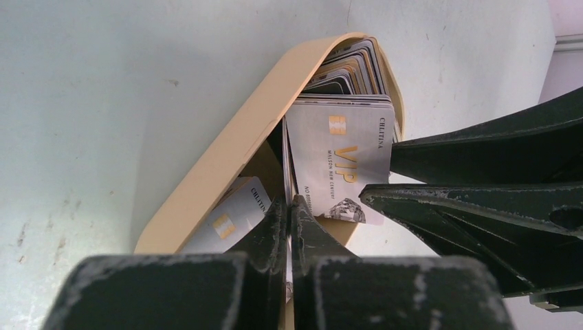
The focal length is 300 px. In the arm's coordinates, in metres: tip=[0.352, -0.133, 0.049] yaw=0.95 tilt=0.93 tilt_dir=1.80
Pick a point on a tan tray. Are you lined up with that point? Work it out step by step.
Tan tray: pixel (189, 204)
Where the gripper would land if lowered straight down: (244, 182)
Error right in the image ≈ -0.046 m
Error up in the image ≈ 0.005 m, ignoring height (the point only appears below the landing spot because of the viewpoint)
Image right, in the arm's axes = (cos(yaw), sin(yaw)) = (cos(0.95), sin(0.95)) = (0.582, 0.813)
Image up, in the arm's axes = (-sin(yaw), cos(yaw)) = (-0.813, 0.582)
Move = error right * image right + error up * image up = -0.046 * (0.582, 0.813) + 0.005 * (-0.813, 0.582) = (-0.031, -0.034) m
Goal = tip + move = (0.352, -0.133) + (-0.031, -0.034) = (0.321, -0.167) m
Length of the move = sqrt((-0.031)^2 + (-0.034)^2) = 0.046 m
Lined up (within 0.02 m)? 0.046 >= 0.02, so no
